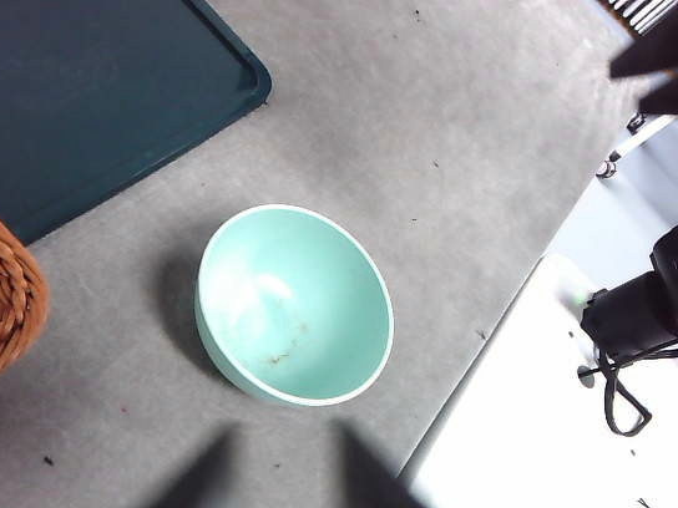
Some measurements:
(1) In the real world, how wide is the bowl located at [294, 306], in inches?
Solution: 4.6 inches
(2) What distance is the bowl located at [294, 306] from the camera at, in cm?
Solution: 37.3 centimeters
